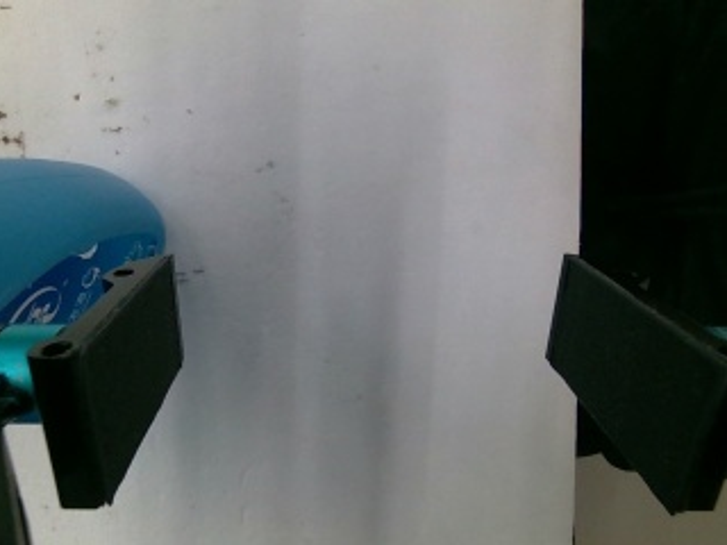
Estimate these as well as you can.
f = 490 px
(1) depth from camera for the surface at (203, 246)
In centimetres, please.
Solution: Around 19.6 centimetres.
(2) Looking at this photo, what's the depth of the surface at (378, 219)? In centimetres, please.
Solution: Around 19.5 centimetres.
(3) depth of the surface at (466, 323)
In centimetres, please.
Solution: Around 20.2 centimetres.
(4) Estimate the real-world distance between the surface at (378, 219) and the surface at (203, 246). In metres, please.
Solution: Around 0.072 metres.
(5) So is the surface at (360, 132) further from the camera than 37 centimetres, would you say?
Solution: Nope.
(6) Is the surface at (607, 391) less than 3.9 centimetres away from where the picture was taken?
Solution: Nope.
